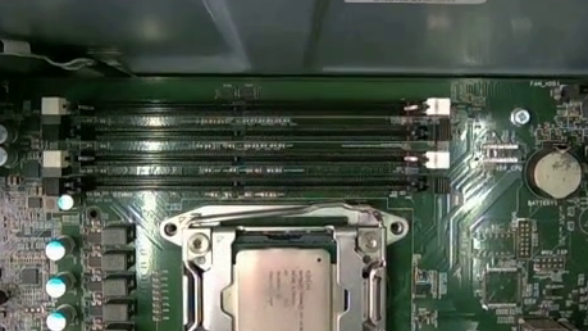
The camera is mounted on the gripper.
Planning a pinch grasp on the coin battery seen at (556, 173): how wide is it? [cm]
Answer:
Best guess: 2.4 cm.
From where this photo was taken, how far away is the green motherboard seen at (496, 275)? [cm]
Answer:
Roughly 21.5 cm from the viewpoint.
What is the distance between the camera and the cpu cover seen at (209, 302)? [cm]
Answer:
It's roughly 20.5 cm from the lens.
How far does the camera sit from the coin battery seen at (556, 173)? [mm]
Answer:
209 mm, roughly.
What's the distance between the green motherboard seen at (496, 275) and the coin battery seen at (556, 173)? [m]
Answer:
Just about 0.049 m.
